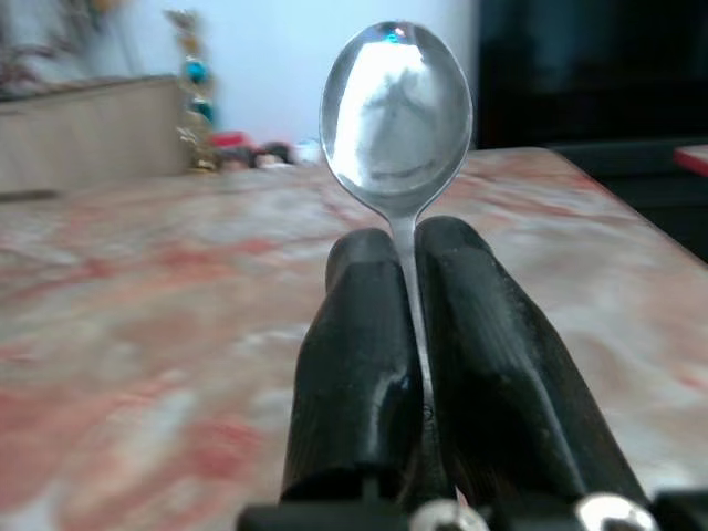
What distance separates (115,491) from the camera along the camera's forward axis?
23.1 cm

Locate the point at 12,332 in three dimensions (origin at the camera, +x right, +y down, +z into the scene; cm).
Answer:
(-30.4, 6.2, 39.7)

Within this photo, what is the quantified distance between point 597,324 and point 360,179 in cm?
26.9

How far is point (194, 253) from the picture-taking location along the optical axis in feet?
1.71

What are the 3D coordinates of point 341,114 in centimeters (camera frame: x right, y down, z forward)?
(-0.3, -3.8, 11.6)

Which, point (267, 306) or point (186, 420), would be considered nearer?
point (186, 420)

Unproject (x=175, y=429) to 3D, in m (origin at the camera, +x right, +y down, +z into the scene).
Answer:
(-0.107, 0.100, 0.266)

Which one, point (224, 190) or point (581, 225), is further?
point (224, 190)

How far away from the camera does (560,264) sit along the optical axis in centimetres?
40.2

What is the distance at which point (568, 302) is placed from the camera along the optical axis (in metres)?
0.34

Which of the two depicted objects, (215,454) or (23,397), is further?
(23,397)

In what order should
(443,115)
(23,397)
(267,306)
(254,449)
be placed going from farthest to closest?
1. (267,306)
2. (23,397)
3. (254,449)
4. (443,115)

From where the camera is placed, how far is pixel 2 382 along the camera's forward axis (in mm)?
330

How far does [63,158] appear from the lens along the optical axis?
0.93 metres

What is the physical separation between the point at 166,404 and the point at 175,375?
0.098 feet

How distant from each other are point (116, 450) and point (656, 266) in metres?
0.43

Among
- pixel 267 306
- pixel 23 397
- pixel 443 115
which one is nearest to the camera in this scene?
pixel 443 115

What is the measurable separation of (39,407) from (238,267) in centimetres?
21.5

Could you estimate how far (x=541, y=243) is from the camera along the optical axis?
446mm

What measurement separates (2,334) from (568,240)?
533 mm

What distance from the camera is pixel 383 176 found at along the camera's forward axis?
0.379 feet

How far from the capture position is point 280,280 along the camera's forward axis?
1.421ft

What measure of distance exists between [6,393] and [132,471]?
0.15 metres
